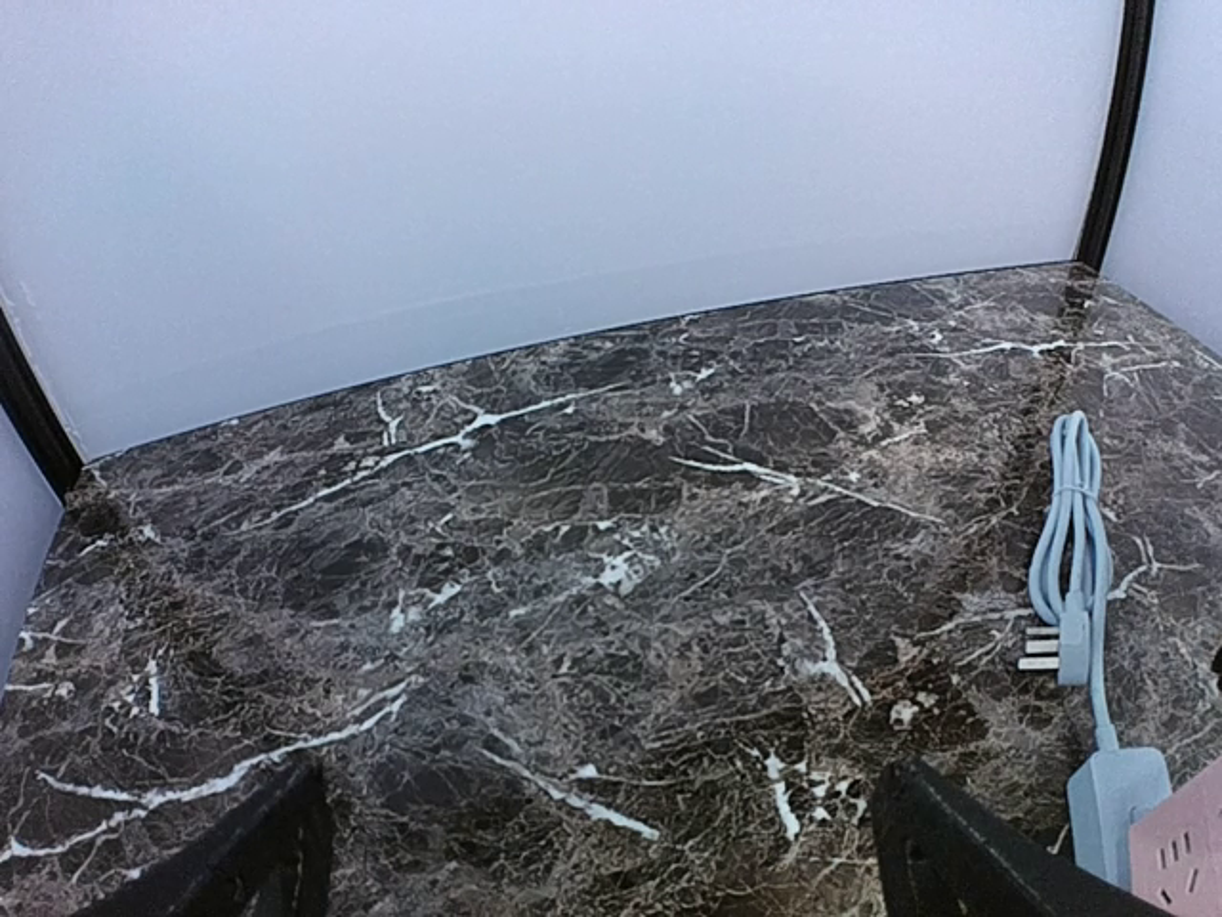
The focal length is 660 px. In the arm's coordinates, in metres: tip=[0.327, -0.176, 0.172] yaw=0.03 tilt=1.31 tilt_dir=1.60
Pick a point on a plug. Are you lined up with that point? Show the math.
Plug: pixel (1066, 654)
Spot straight below the gripper: below the picture
Gap right in the picture ≈ 0.211 m
Gap up in the picture ≈ 0.093 m
Picture right, in the arm's axes = (cos(yaw), sin(yaw)) = (cos(0.03), sin(0.03)) = (1.000, 0.030)
Picture up, in the arm's axes = (-sin(yaw), cos(yaw)) = (-0.030, 1.000)
Move = gap right × picture right + gap up × picture up = 0.211 × (1.000, 0.030) + 0.093 × (-0.030, 1.000) = (0.208, 0.099) m
New position = tip + move = (0.327, -0.176) + (0.208, 0.099) = (0.535, -0.077) m
Length of the move = √(0.208² + 0.099²) = 0.230 m
Lined up (within 0.02 m)? 0.230 ≥ 0.02, so no
